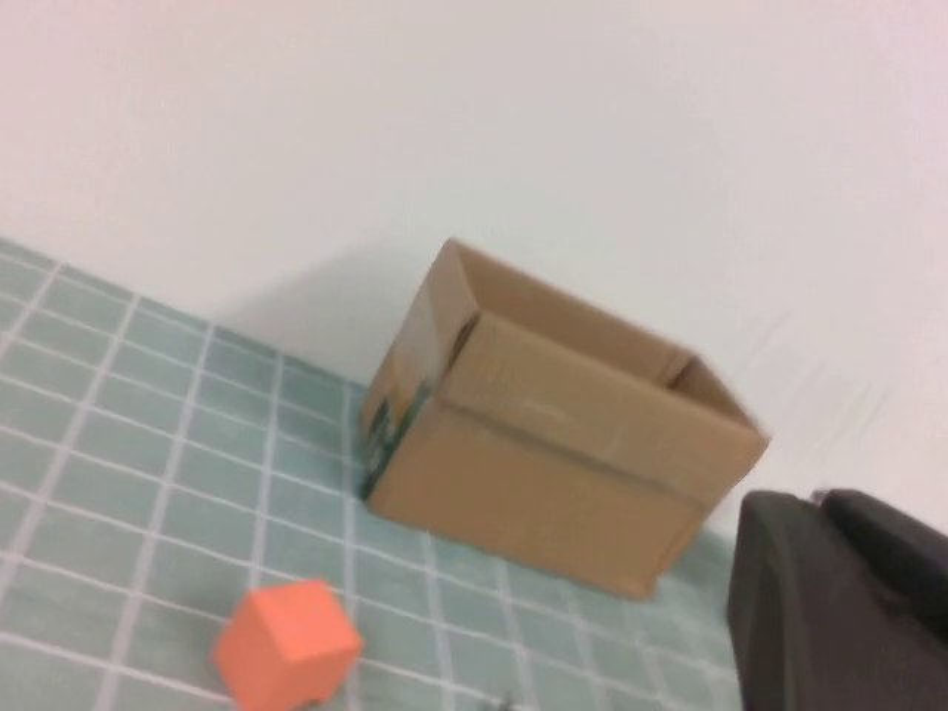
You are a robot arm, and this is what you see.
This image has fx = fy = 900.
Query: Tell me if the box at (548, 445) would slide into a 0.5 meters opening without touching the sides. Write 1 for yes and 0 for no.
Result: 1
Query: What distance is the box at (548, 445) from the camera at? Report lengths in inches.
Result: 19.4 inches
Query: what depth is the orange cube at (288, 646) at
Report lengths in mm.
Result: 331 millimeters
